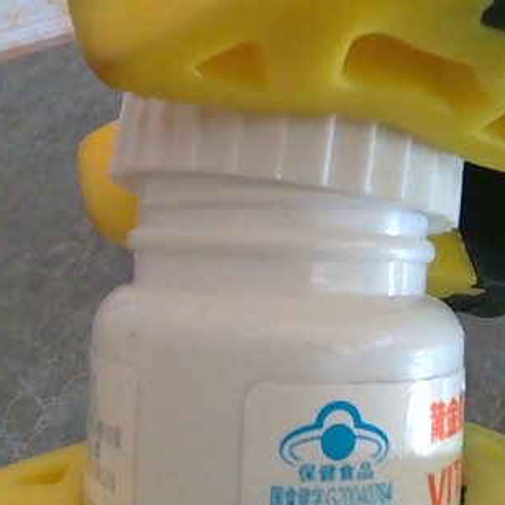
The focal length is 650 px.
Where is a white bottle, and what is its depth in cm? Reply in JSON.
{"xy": [276, 415], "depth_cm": 5.7}
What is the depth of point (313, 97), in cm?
5.8
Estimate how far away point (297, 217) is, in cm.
6.2
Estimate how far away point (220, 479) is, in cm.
5.7
